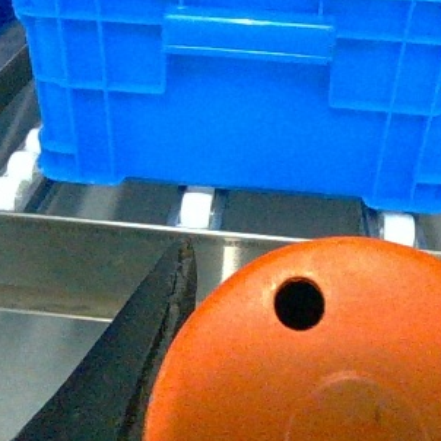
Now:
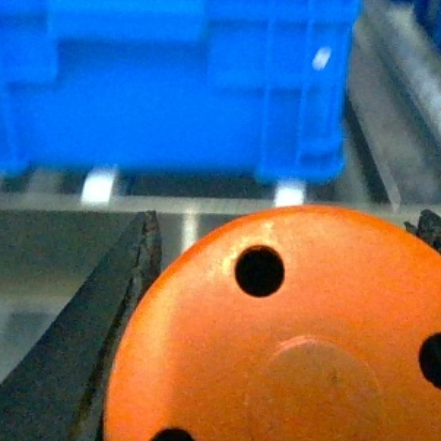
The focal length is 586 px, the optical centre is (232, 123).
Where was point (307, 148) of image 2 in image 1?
[423, 178]
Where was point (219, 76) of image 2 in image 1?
[338, 98]
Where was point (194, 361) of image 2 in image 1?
moved
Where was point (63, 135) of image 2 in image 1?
[165, 148]
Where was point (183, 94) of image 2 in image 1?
[296, 114]
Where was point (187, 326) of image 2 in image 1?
moved
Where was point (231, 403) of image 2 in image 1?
moved
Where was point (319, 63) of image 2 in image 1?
out of view
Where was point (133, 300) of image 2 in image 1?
on the gripper
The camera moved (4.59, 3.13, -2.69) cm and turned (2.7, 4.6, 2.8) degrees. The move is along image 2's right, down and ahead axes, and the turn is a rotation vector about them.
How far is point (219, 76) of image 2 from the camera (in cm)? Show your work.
Same point in image 1: (338, 98)
Lens distortion: small
Corrected for the turn = (338, 98) rotated by (-2.7, -4.6, -2.8) degrees = (289, 122)
Shift in x = 289 − 219 = 70 px
Pixels from centre = 289 − 232 = 57 px
Depth = (focal length × move right − pixels from centre × move ahead) ÷ shift = (586 × 4.59 − 57 × (-2.69)) ÷ 70 = (2689.74 − (-153.33)) ÷ 70 = 2843.07 ÷ 70 = 40.6 cm
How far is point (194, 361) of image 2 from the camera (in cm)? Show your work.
Same point in image 1: it moved, so can't triangulate
Depth by eye ≈ 6.5 cm
